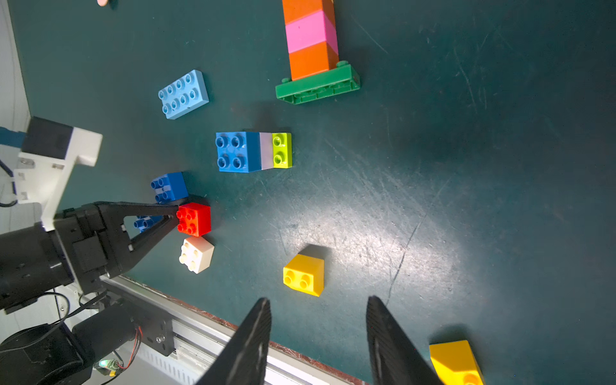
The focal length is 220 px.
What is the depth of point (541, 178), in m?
0.15
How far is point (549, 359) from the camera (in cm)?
16.1
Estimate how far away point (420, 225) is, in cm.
18.1
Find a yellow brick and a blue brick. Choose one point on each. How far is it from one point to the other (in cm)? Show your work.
Yellow brick: at (304, 270), depth ≈ 20.3 cm
Blue brick: at (183, 95), depth ≈ 24.3 cm
Offset across the image ≈ 22.0 cm
Depth offset = 24.3 - 20.3 = 4.0 cm
Straight-line distance = sqrt(offset across the image^2 + depth offset^2) = sqrt(22.0^2 + 4.0^2) = 22.4 cm
